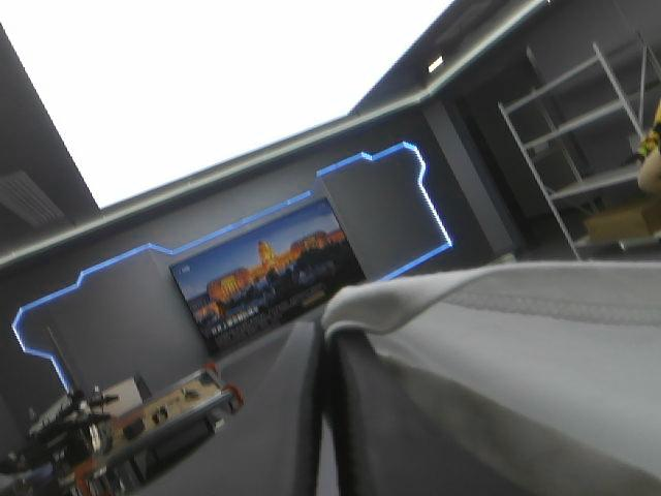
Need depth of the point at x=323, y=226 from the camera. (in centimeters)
The point at x=323, y=226 lies at roughly 486.6 centimeters from the camera.
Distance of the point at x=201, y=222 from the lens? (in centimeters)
Relative to the camera, the point at x=201, y=222 sits at a depth of 472.6 centimeters.
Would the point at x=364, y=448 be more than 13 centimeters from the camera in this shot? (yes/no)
no
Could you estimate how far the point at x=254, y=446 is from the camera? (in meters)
In this image, the depth of the point at x=254, y=446 is roughly 0.069 meters.
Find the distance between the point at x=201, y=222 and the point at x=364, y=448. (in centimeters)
The real-world distance between the point at x=201, y=222 and the point at x=364, y=448 is approximately 479.8 centimeters.
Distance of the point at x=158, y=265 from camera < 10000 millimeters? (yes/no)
yes
